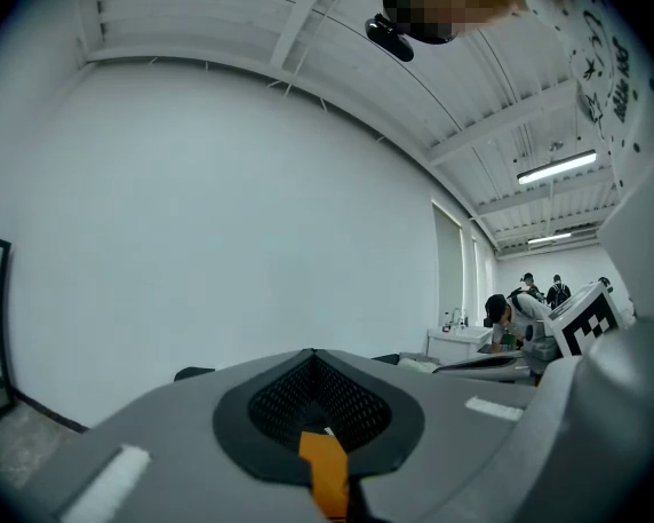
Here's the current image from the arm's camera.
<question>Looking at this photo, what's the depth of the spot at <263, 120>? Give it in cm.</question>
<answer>~96.9 cm</answer>
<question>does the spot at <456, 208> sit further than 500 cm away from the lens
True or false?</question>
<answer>False</answer>
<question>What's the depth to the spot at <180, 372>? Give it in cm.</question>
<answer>~53.5 cm</answer>
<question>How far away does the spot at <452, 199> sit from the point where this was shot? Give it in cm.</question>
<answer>~250.3 cm</answer>
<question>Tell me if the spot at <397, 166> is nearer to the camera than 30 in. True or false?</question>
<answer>False</answer>
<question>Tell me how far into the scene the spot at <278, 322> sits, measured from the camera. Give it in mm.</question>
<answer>~831 mm</answer>
